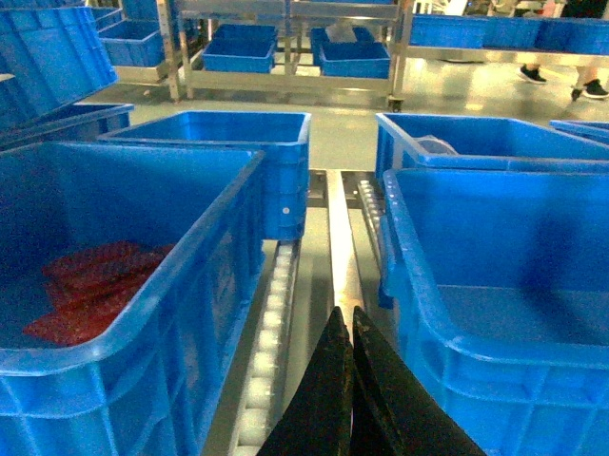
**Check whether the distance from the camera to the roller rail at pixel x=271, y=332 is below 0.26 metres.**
no

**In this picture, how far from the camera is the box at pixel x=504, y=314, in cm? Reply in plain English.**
The box at pixel x=504, y=314 sits 47.3 centimetres from the camera.

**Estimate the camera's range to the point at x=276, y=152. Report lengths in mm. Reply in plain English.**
The point at x=276, y=152 appears at a camera distance of 563 millimetres.

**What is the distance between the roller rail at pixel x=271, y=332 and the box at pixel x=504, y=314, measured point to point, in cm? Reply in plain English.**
The Euclidean distance from the roller rail at pixel x=271, y=332 to the box at pixel x=504, y=314 measures 28.6 centimetres.

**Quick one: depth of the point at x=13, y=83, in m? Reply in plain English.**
The distance from the camera to the point at x=13, y=83 is 0.613 metres.

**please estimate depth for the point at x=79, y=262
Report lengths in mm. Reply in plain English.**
The camera sees the point at x=79, y=262 at a depth of 492 millimetres.

